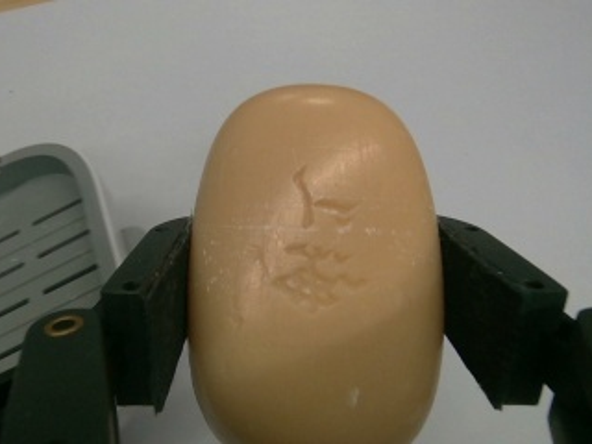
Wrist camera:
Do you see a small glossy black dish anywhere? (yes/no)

no

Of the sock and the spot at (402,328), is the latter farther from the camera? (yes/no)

I can't see the sock here.

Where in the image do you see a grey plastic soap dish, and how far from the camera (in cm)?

(4,269), 15.4cm

